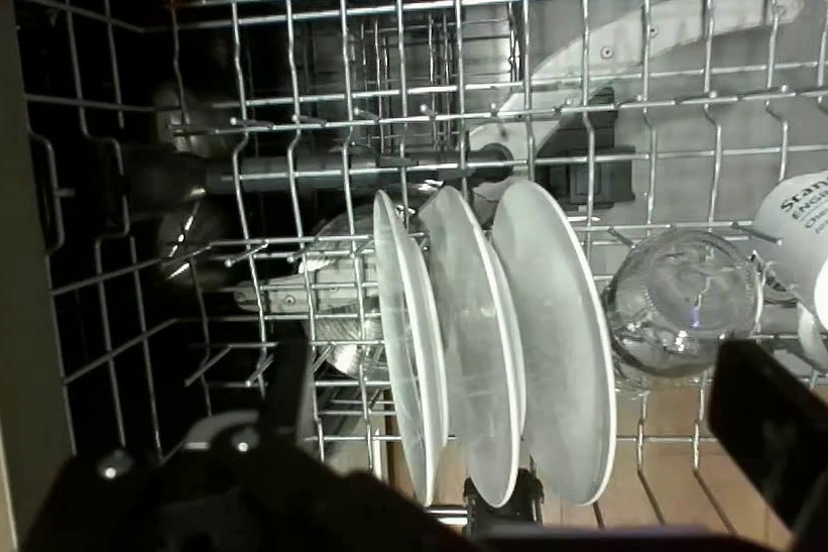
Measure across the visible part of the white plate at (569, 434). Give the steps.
Actual size ~ 17.2 cm
Opposite edges: (534, 182), (584, 502)
Size in the image = sqrt((584 - 534)**2 + (502 - 182)**2) = 324 px
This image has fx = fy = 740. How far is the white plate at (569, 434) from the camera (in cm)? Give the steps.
Distance from the camera = focal length * actual size / size in the image = 740 * 17.2 / 324 = 39.3 cm
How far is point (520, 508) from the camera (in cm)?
50.7
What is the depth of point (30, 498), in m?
0.286
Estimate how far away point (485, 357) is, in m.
0.406
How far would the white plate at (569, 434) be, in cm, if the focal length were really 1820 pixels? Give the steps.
Distance from the camera = focal length * actual size / size in the image = 1820 * 17.2 / 324 = 96.6 cm
